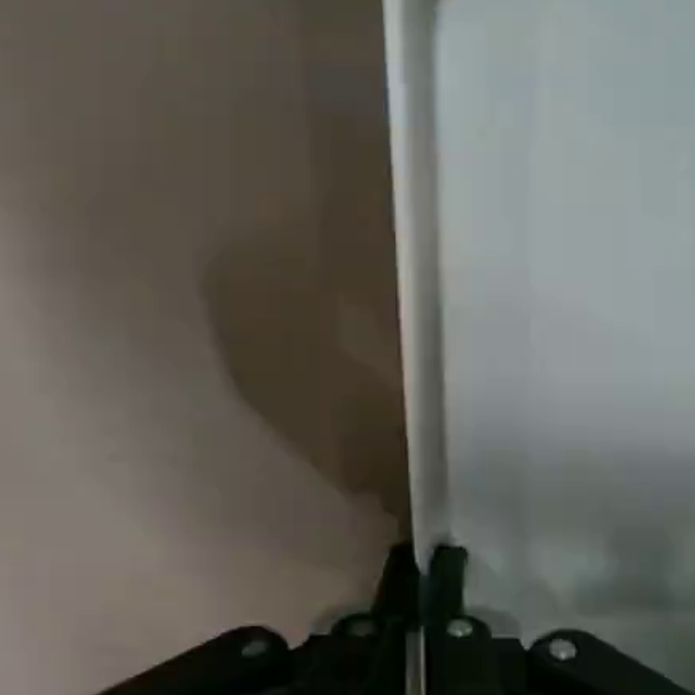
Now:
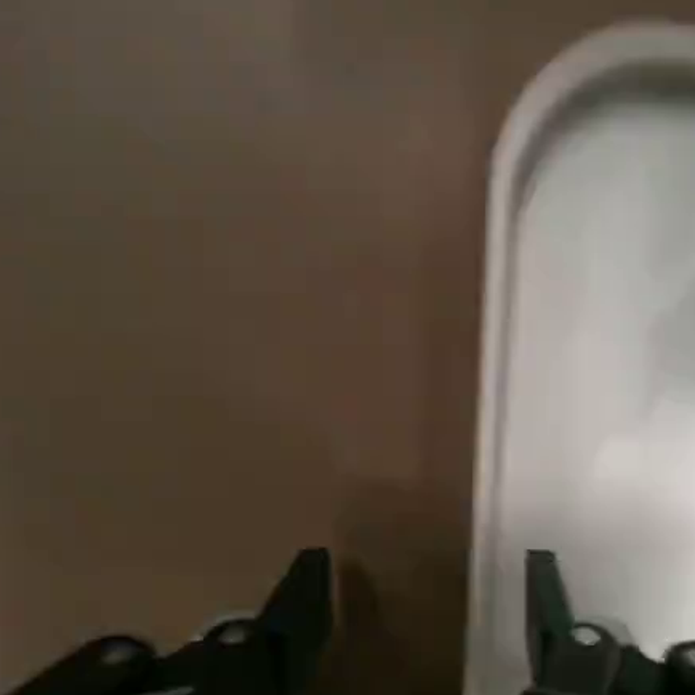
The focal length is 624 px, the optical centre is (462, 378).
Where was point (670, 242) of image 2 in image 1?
out of view
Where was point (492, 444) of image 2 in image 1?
out of view
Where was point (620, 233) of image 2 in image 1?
out of view
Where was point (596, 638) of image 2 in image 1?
on the gripper
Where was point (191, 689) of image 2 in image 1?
on the gripper
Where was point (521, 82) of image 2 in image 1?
out of view
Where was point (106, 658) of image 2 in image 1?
on the gripper
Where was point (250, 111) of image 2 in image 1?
out of view
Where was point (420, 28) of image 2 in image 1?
out of view
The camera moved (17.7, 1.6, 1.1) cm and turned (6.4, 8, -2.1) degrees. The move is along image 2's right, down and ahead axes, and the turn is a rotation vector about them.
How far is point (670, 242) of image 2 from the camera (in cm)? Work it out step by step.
Match in image 1: out of view, so can't triangulate
Estimated depth ≈ 16.2 cm
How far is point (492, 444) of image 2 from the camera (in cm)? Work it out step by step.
Match in image 1: out of view, so can't triangulate
Estimated depth ≈ 17.1 cm
